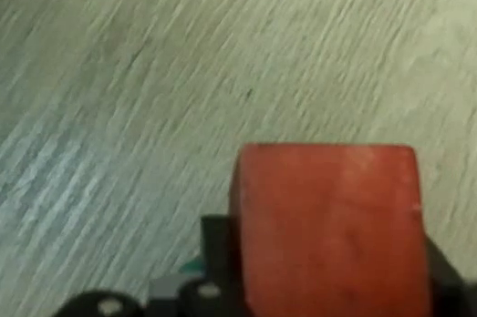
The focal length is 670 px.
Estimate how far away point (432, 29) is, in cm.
27.4
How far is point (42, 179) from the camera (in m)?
0.253
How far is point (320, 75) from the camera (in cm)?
26.7
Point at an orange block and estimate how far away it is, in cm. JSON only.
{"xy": [326, 197], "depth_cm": 14.7}
